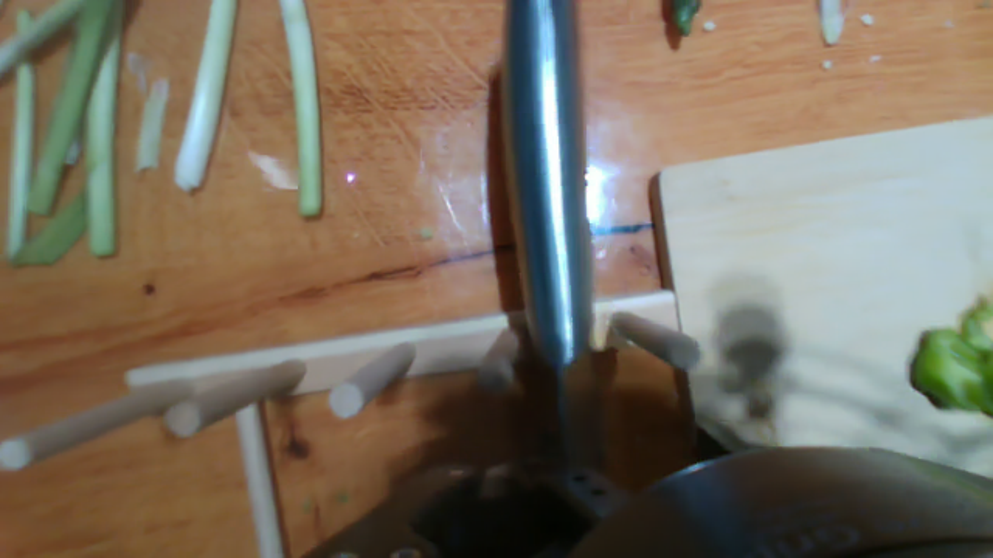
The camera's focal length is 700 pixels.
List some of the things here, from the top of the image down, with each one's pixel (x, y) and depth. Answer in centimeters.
- green onion stalk: [297, 27], 27.4 cm
- green onion stalk: [101, 113], 27.7 cm
- green onion stalk: [67, 117], 27.3 cm
- green onion stalk: [200, 130], 27.8 cm
- green onion stalk: [22, 141], 27.9 cm
- green onion stalk: [148, 154], 28.3 cm
- green onion stalk: [67, 227], 28.3 cm
- light wooden cutting board: [809, 279], 26.7 cm
- green pepper: [951, 368], 25.7 cm

